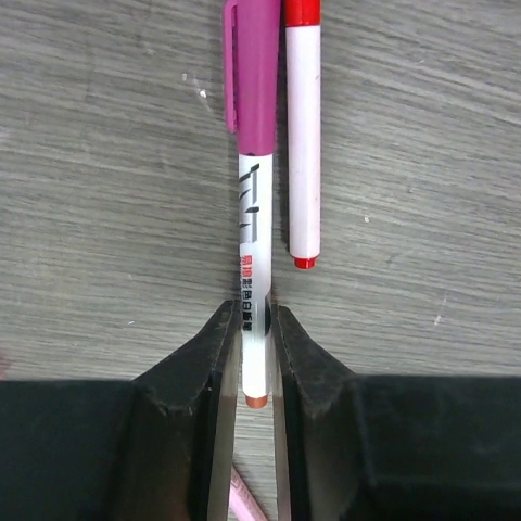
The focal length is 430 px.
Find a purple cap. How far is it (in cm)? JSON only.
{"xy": [251, 21], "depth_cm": 10.5}
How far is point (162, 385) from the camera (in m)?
0.075
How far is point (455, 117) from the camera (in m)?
0.130
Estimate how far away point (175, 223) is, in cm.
13.7
